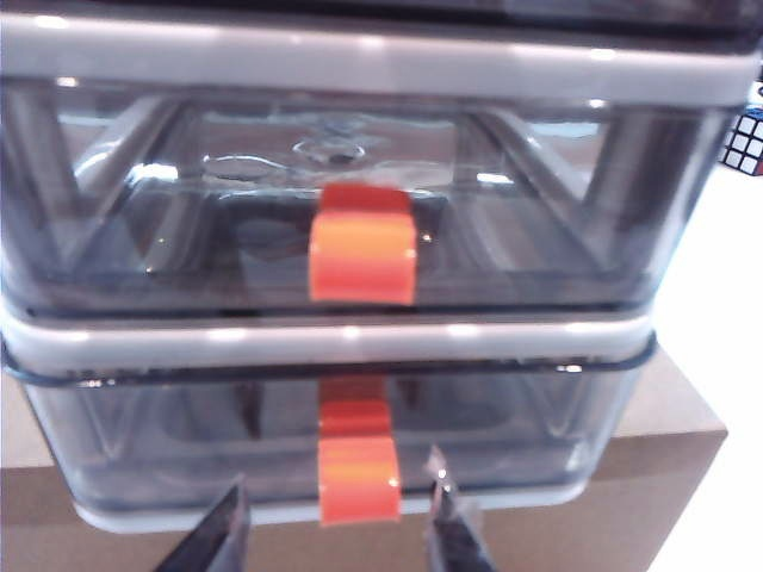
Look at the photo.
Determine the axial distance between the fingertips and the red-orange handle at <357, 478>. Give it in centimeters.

1.5

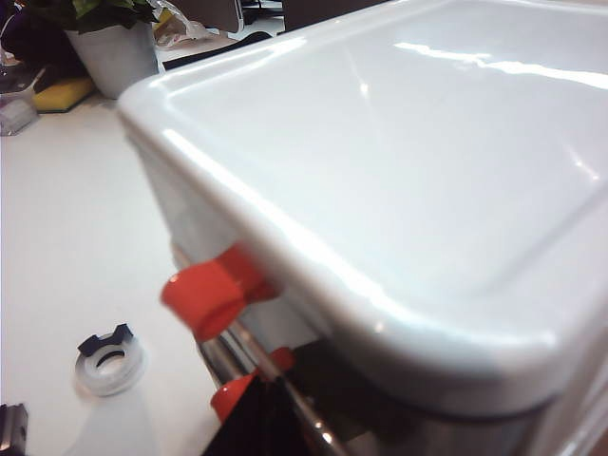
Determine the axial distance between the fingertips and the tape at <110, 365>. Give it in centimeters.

17.6

